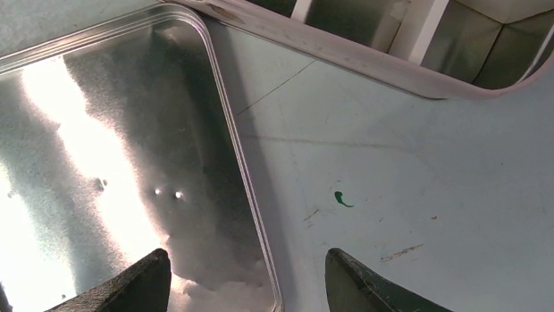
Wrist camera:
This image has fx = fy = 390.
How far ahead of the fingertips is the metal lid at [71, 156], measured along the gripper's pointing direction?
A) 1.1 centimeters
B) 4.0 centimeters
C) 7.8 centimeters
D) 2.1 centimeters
C)
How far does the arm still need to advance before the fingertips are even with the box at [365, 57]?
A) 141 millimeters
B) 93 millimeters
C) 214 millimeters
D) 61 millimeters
D)
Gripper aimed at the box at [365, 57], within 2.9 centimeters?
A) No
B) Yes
A)
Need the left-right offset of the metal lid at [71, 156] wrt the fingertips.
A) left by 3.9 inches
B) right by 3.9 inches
A)
